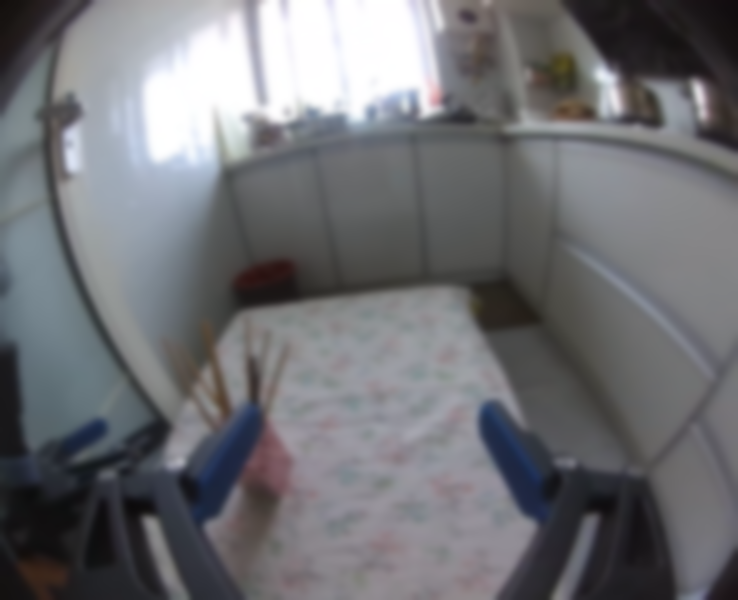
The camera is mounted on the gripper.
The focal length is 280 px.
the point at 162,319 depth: 61.9 cm
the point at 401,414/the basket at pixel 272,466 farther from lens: the point at 401,414
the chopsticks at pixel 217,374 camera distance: 31.0 cm
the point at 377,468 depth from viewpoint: 34.8 cm
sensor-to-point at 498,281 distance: 133.7 cm
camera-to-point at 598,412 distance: 62.8 cm
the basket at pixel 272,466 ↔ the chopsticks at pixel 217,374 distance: 13.4 cm
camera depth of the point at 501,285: 130.9 cm
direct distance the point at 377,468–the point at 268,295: 82.0 cm
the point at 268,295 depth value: 100.3 cm
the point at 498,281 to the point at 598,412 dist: 86.1 cm
